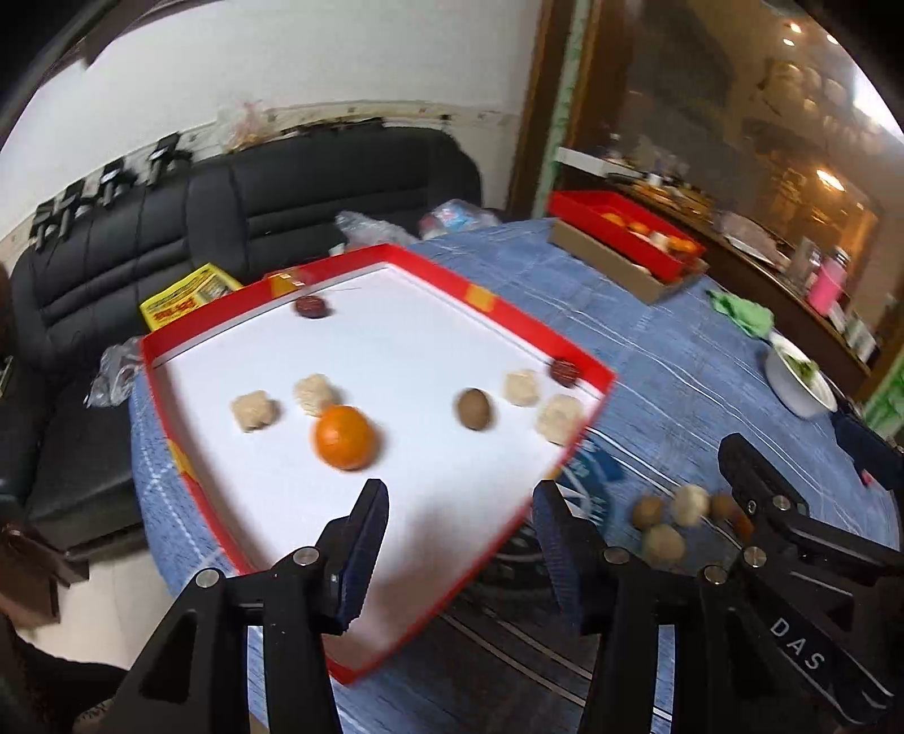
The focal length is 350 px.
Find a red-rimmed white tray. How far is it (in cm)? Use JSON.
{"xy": [409, 335], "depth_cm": 27.5}
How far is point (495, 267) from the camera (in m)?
0.399
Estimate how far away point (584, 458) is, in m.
0.225
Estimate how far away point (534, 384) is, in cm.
23.9
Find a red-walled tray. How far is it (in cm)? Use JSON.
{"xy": [582, 210], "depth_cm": 45.0}
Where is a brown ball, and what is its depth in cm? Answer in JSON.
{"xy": [472, 406], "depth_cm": 20.7}
